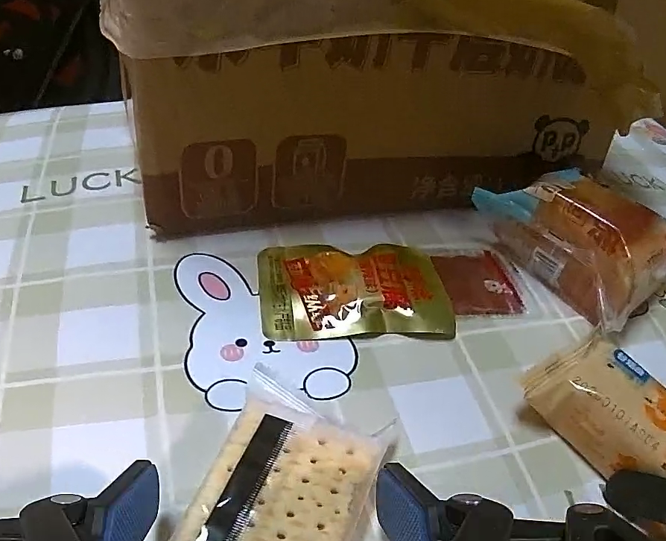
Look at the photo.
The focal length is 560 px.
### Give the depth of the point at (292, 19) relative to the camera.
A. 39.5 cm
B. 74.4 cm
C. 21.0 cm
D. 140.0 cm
C. 21.0 cm

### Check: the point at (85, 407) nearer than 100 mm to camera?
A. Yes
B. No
B. No

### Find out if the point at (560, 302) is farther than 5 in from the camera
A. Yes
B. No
A. Yes

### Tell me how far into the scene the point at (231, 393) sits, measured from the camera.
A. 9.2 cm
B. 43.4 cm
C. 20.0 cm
C. 20.0 cm

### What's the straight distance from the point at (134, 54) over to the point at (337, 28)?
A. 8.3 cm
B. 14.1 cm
A. 8.3 cm

